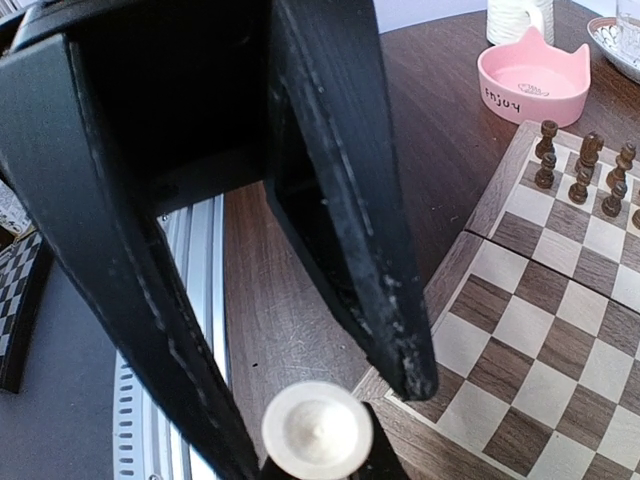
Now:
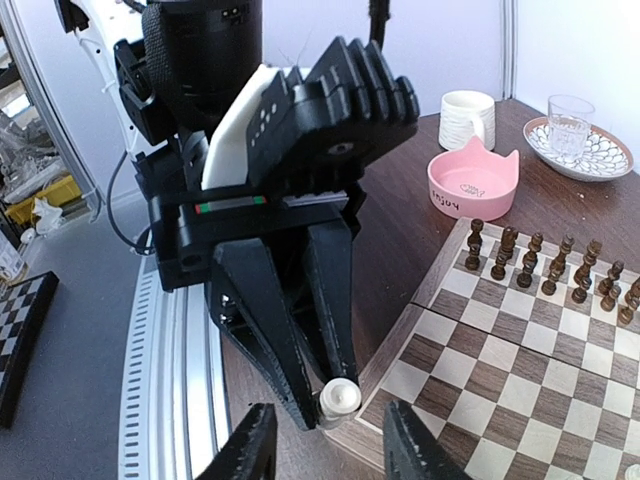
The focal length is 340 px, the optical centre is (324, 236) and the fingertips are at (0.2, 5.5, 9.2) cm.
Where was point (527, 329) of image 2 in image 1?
[618, 275]
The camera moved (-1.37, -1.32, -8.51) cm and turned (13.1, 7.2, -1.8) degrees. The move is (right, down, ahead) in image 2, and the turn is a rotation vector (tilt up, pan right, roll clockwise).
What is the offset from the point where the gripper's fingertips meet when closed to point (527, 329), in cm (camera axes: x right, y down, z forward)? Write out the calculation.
In image 1: (618, 275)
Lens distortion: too large to triangulate
Estimated depth ≈ 25.9 cm
Right of the camera ≈ 18.1 cm
Down from the camera ≈ 8.3 cm
Offset = (right, down, depth) - fingertips = (18.1, 8.3, 25.9) - (0.2, 5.5, 9.2) = (17.9, 2.8, 16.7) cm
Between the fingers? no
